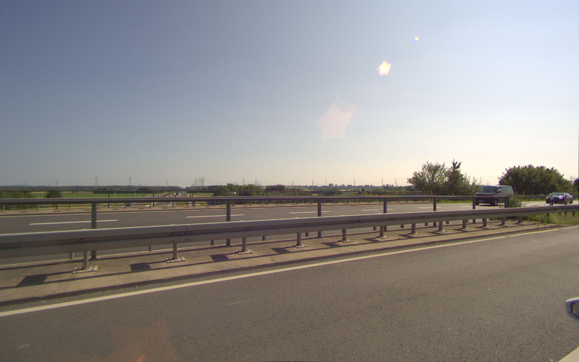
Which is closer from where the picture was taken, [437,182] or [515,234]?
[515,234]

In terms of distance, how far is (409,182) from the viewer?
4165cm

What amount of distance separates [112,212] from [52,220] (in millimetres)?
3079

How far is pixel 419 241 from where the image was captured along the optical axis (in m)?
7.52

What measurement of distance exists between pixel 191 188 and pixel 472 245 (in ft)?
57.1

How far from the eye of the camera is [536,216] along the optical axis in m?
12.6

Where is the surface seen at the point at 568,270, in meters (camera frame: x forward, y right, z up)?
(5.40, 5.03, -1.52)

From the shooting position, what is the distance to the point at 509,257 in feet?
20.4

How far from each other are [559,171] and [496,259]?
6960 centimetres

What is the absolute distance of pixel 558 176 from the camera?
56.2 m

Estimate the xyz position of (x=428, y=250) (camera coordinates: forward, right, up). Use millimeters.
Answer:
(6709, 3081, -1461)

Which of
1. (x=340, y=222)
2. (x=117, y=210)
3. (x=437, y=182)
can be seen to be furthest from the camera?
(x=437, y=182)

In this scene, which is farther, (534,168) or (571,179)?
(571,179)

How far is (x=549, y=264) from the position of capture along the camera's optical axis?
5.73 metres

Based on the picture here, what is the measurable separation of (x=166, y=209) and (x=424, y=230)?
14.1 metres

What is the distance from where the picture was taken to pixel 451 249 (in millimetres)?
6651

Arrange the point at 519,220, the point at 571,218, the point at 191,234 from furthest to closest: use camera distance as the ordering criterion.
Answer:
the point at 571,218, the point at 519,220, the point at 191,234

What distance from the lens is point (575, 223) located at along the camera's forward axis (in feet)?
39.7

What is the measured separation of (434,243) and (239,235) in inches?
196

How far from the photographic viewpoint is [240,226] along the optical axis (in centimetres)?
567

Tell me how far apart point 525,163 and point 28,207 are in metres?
68.6

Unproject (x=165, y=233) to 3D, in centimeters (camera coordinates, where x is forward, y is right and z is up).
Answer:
(497, -212, -80)

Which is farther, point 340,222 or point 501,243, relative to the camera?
point 501,243
